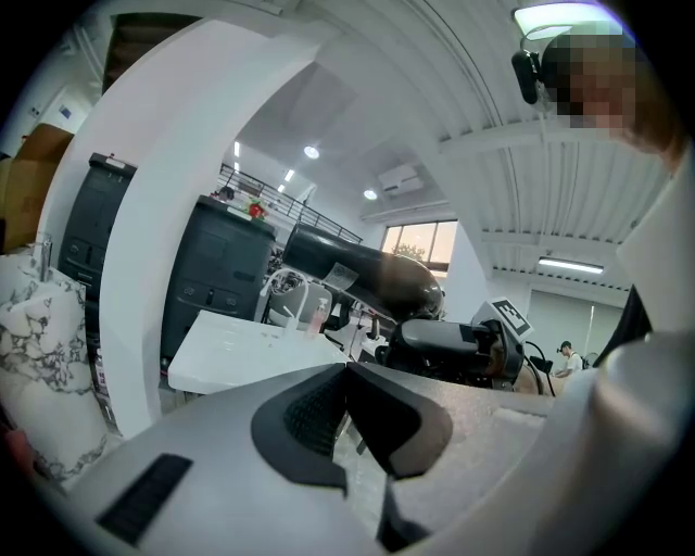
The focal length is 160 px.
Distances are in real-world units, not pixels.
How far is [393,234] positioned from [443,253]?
8.324 ft

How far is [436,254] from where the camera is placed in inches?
204.27

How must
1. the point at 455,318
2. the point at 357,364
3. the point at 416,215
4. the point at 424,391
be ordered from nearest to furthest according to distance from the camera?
1. the point at 424,391
2. the point at 357,364
3. the point at 455,318
4. the point at 416,215

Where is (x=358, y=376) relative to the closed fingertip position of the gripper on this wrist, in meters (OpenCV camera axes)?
(-0.001, 0.004, -0.022)

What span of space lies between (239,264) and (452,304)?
4.95m

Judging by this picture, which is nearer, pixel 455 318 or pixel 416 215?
pixel 455 318

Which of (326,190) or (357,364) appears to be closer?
(357,364)

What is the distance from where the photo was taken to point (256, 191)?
220.36 inches

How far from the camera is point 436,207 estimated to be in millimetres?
5115

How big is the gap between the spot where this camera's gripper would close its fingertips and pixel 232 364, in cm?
58.4

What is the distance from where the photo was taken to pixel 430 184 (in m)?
4.65

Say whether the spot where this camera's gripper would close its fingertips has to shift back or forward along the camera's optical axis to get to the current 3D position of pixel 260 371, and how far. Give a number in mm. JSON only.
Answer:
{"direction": "forward", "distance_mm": 388}

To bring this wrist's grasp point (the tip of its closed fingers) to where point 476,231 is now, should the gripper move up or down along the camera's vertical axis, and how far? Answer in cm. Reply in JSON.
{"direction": "up", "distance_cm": 89.1}

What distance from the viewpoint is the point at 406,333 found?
15.0cm

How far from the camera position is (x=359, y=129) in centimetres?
363.0

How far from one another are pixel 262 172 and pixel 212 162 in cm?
660.2

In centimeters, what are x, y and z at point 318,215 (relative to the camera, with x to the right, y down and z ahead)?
(-119.1, -267.1, 662.4)

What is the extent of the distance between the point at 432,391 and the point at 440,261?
19.203 feet

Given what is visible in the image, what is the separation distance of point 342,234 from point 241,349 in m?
6.92

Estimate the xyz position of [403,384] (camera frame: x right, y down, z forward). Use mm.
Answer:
(28, 54, 72)

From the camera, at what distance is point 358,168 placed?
16.813ft

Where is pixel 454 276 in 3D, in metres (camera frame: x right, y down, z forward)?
(3.156, -0.063, 4.310)

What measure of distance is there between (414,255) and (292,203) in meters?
5.28

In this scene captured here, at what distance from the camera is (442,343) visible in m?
0.14

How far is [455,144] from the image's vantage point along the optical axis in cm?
126.3

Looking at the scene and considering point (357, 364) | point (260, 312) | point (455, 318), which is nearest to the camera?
point (357, 364)

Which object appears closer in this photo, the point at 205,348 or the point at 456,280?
the point at 205,348
